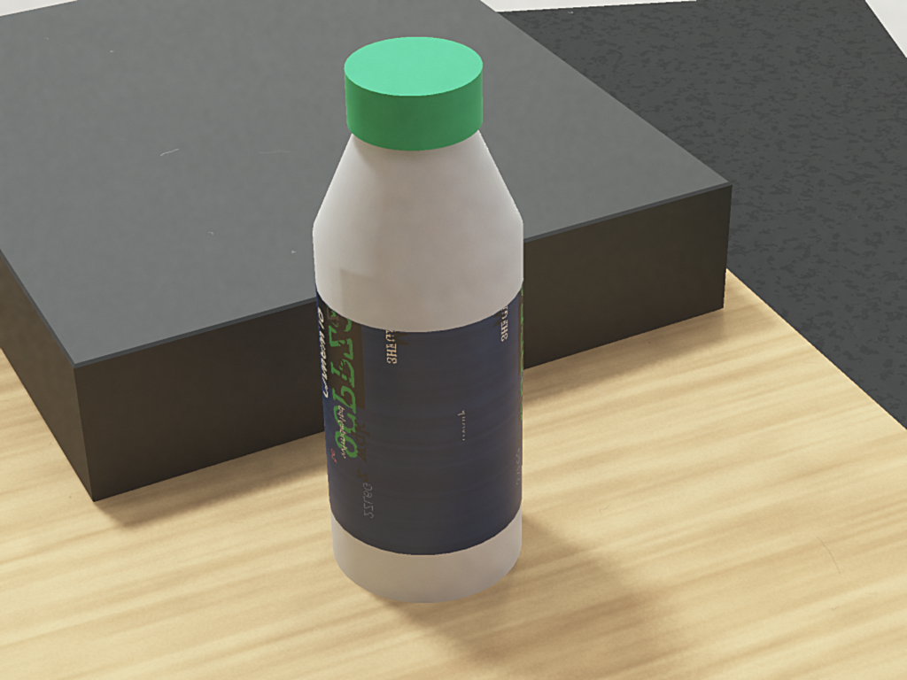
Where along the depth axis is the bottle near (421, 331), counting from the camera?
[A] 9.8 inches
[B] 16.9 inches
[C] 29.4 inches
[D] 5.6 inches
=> [B] 16.9 inches
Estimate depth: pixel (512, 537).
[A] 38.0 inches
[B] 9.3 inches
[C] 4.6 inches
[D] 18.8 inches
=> [D] 18.8 inches
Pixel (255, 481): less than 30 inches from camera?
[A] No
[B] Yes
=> [B] Yes
